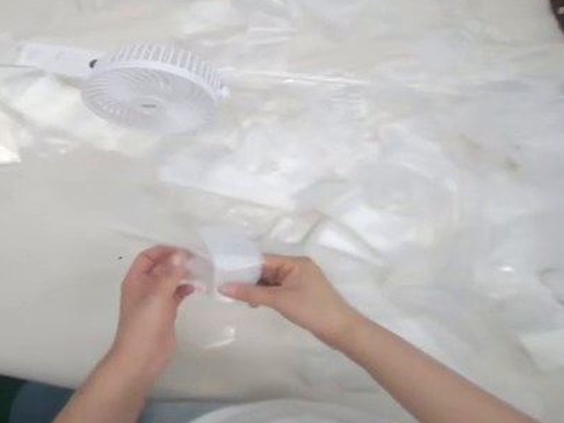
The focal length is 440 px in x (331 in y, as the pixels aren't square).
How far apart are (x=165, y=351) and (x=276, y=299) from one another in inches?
4.68

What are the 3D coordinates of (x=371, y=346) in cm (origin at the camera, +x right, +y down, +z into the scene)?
(6.4, 13.9, 42.6)

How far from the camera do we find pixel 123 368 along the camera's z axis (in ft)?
1.320

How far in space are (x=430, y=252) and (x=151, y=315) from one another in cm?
37.4

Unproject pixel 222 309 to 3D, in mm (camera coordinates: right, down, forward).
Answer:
(-84, 168, 631)

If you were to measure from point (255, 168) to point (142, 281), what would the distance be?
0.875 feet

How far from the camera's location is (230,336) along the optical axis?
2.053 feet

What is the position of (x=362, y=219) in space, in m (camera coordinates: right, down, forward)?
(0.096, 0.008, 0.627)

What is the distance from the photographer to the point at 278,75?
64.0 centimetres

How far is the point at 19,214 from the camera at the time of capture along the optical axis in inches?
22.35

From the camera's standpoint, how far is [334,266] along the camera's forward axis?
24.47 inches

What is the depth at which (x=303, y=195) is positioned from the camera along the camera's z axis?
630 mm

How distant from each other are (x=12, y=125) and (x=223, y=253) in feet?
1.332

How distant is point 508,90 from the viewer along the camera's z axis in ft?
2.242

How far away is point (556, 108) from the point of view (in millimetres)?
685

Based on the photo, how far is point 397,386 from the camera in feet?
1.384
